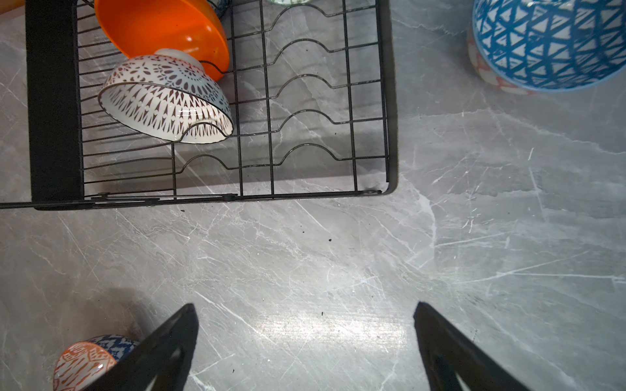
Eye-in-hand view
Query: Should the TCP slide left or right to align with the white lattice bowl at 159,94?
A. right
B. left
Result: B.
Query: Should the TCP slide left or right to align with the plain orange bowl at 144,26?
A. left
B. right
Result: A.
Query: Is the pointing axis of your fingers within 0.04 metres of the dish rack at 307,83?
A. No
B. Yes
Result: A.
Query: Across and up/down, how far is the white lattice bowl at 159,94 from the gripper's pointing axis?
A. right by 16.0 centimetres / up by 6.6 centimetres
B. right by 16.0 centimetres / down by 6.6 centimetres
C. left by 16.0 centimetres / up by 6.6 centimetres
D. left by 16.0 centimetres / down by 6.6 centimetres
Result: C.
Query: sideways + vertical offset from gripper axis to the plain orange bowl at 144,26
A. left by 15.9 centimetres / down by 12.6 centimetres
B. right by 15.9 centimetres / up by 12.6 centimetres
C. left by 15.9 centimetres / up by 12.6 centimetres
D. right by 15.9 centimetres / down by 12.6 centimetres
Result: C.
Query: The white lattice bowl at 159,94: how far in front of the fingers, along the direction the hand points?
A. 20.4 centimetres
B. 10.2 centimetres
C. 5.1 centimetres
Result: A.
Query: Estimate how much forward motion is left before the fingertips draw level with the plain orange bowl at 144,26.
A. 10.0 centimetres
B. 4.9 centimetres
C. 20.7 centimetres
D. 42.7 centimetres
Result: C.
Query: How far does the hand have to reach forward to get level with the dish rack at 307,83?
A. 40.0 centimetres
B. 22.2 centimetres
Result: B.
